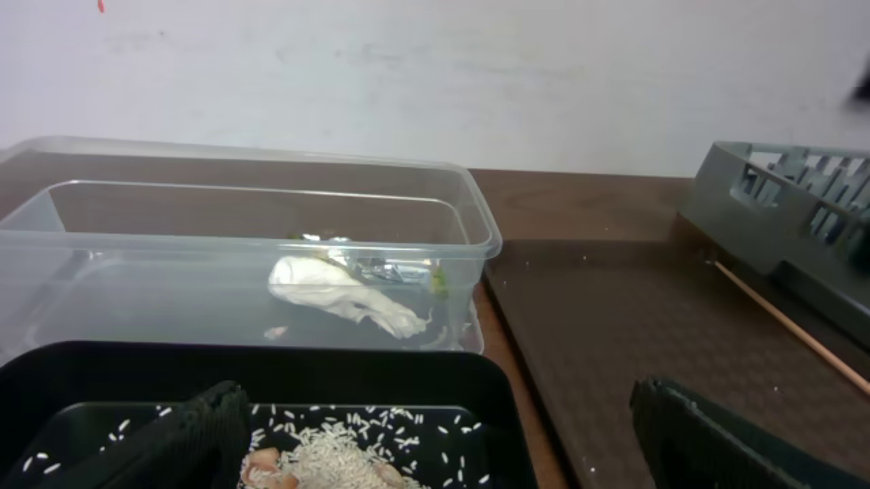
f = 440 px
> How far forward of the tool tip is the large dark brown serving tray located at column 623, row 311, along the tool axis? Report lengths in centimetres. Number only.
25.9
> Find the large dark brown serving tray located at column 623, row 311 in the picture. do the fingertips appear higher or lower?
lower
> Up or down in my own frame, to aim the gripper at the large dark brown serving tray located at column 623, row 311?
down
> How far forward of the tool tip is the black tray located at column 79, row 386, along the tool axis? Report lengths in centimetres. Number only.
11.5
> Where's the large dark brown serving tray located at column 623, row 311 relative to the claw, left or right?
right
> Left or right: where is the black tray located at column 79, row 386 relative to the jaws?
left
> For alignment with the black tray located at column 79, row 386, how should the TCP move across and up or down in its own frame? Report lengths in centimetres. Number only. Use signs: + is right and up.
(-20.2, -10.8)
